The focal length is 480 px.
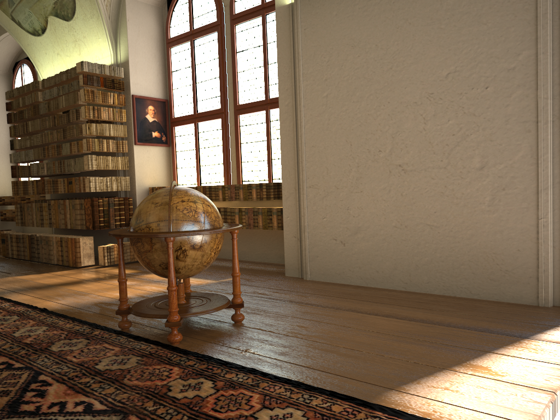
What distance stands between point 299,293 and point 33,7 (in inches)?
353

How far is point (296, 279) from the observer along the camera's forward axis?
7.11 m

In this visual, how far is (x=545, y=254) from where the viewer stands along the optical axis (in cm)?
501

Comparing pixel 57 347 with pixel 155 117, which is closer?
pixel 57 347

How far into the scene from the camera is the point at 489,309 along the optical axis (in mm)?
5020

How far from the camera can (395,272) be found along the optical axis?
612 cm

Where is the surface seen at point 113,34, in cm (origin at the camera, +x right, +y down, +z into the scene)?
(-336, -373, 979)

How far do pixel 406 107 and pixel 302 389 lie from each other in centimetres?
394

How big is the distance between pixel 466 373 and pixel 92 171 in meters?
9.35

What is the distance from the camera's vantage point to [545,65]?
192 inches

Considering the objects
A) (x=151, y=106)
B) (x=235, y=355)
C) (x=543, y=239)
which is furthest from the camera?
(x=151, y=106)

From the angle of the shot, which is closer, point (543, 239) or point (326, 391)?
point (326, 391)

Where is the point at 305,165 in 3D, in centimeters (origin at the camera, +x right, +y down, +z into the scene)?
(36, -77, 691)

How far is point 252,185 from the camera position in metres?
8.08

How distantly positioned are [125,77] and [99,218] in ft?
9.58

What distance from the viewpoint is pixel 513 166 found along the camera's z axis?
16.9 ft

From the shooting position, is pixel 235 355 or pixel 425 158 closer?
pixel 235 355

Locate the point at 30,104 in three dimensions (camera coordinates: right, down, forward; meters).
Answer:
(-5.43, -2.51, 10.54)

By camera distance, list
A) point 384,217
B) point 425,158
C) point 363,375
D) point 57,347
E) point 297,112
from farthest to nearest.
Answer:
point 297,112 → point 384,217 → point 425,158 → point 57,347 → point 363,375

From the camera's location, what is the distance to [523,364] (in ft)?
11.4

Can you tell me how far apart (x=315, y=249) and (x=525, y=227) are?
277 cm

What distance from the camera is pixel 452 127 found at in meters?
5.53

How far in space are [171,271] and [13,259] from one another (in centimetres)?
823
